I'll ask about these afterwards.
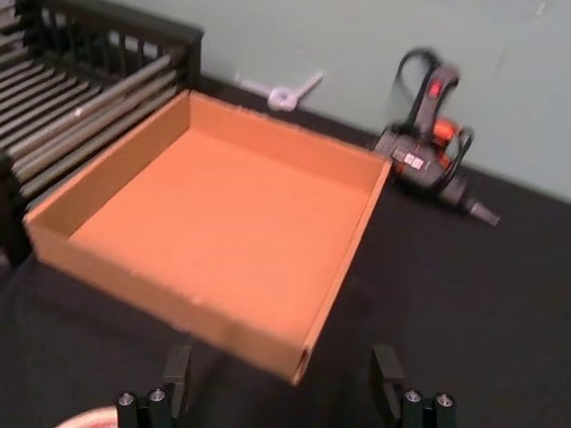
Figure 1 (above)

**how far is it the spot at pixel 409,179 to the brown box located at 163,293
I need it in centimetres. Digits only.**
23.5

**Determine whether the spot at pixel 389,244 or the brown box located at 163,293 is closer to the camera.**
brown box located at 163,293

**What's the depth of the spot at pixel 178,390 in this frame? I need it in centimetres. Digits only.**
15.5

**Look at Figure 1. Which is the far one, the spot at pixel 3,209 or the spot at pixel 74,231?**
spot at pixel 74,231

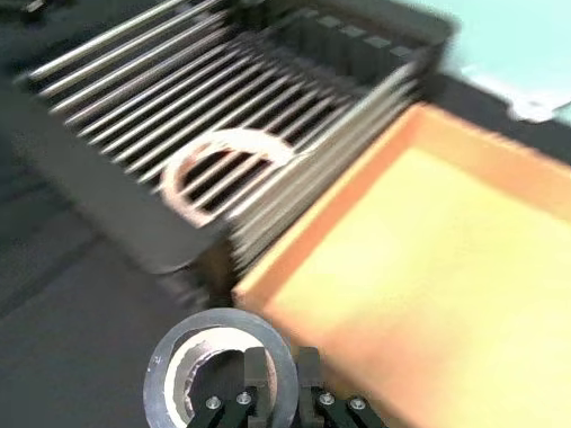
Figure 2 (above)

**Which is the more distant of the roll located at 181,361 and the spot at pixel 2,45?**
spot at pixel 2,45

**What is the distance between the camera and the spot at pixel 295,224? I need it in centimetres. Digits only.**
26.9

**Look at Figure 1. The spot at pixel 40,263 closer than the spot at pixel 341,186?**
Yep

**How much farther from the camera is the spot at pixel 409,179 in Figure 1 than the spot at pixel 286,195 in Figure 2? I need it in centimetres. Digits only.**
14.3

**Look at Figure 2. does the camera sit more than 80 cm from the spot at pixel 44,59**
Nope

